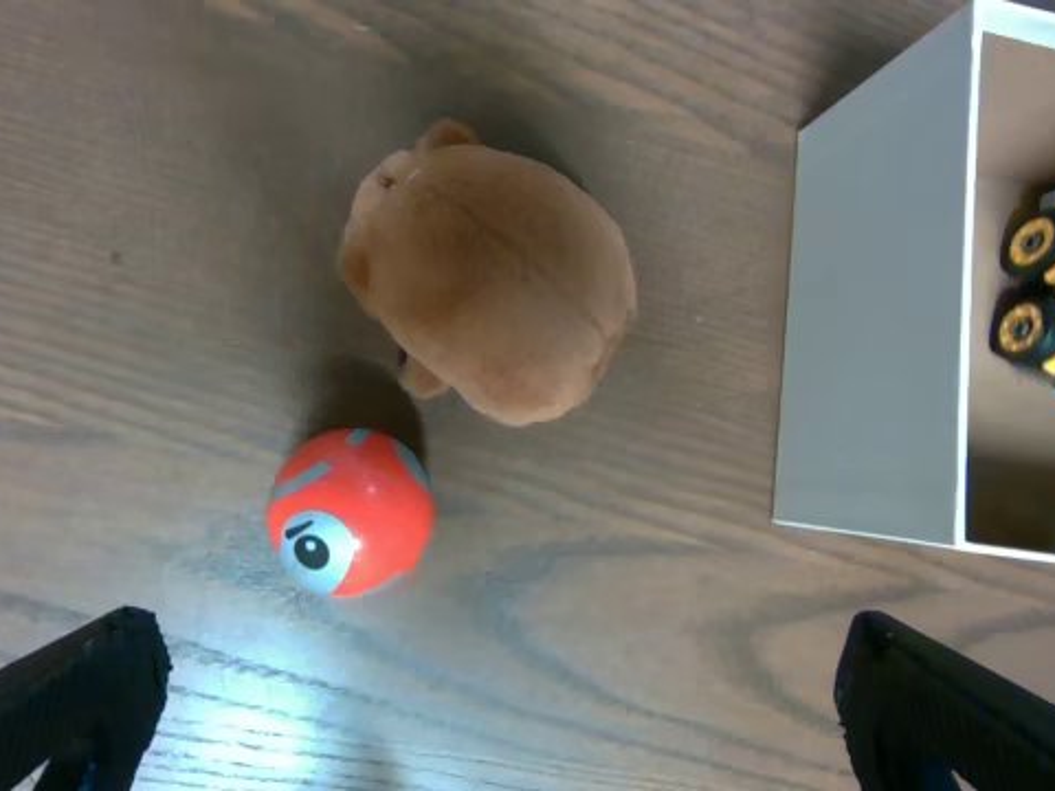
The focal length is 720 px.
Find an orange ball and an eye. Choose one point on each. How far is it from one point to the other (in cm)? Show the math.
Orange ball: at (350, 508), depth: about 22.9 cm
Eye: at (317, 548), depth: about 23.0 cm
Gap in the image plane: about 1.7 cm
Depth gap = 23.0 - 22.9 = 0.1 cm
Total distance = sqrt(gap in the image plane^2 + depth gap^2) = sqrt(1.7^2 + 0.1^2) = 1.7 cm
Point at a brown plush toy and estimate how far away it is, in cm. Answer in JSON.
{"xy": [482, 255], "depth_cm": 22.5}
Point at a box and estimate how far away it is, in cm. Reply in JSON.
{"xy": [937, 451], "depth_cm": 22.4}
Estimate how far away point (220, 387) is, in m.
0.28
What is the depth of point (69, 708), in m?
0.08
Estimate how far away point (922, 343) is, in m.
0.24
